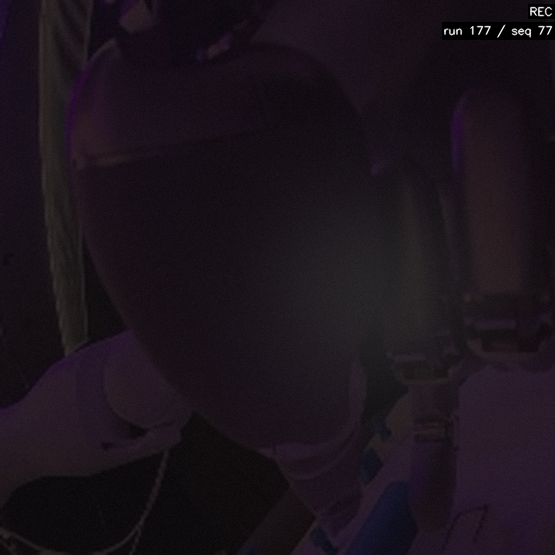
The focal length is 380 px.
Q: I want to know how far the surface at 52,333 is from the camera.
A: approximately 298.3 cm
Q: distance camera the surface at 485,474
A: approximately 15.0 cm
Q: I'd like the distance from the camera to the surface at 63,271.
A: approximately 277.8 cm
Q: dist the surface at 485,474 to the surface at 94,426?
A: approximately 35.4 cm
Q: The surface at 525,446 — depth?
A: approximately 13.9 cm
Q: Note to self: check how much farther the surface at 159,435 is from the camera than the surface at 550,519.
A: approximately 27.3 cm
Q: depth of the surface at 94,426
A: approximately 35.4 cm
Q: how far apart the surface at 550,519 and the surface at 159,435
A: approximately 35.2 cm
